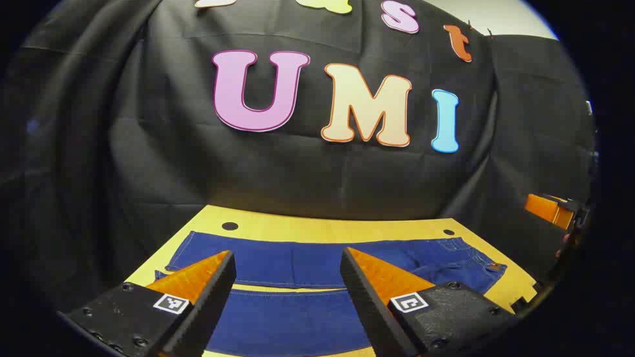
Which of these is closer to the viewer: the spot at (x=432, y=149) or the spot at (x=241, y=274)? spot at (x=241, y=274)
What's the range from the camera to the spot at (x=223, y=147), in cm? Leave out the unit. 52.4
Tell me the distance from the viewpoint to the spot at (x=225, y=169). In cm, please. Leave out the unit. 55.3
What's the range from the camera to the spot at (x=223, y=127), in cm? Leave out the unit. 50.2
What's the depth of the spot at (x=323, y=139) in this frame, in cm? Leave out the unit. 55.7
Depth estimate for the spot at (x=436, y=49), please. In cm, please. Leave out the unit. 56.9
